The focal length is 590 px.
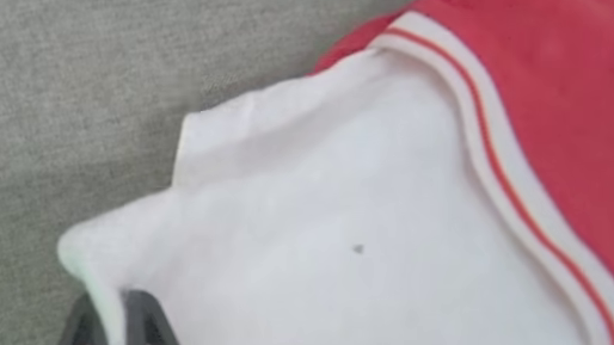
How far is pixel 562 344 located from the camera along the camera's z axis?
176 mm

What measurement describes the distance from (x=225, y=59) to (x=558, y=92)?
3.82 inches

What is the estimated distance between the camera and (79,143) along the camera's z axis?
16.5 cm

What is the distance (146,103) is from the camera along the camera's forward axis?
17.6cm

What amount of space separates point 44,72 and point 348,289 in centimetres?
10.7

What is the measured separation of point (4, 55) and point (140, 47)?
0.042 meters

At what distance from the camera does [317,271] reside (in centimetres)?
14.9

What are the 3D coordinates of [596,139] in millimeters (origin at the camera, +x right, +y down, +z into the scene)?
(81, -9, 201)

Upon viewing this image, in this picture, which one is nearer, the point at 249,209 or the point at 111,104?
the point at 249,209

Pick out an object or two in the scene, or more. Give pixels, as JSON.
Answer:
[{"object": "cloth", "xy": [109, 313]}]

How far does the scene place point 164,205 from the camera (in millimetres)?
133

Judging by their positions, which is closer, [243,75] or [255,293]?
[255,293]

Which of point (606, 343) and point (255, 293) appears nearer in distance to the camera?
point (255, 293)

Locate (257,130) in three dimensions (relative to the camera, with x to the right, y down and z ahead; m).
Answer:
(-0.013, -0.011, 0.163)

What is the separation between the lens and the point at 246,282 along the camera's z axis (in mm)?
139

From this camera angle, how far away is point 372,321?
6.03 inches

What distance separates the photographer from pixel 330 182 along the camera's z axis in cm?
15.8
